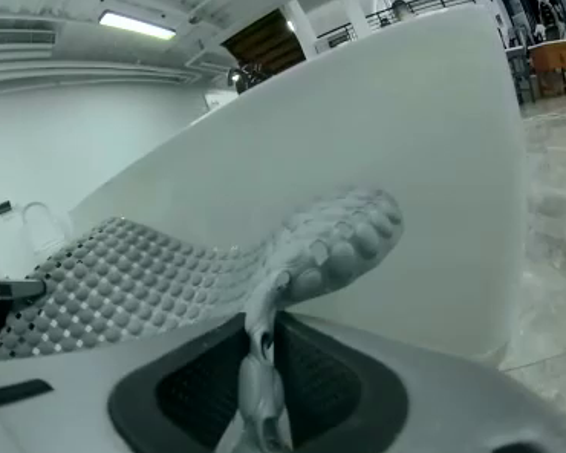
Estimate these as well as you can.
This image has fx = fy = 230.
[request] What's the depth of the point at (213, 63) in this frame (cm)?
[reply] roughly 403 cm
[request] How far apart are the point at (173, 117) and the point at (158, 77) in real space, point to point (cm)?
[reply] roughly 83 cm
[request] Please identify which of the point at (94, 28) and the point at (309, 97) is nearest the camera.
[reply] the point at (309, 97)
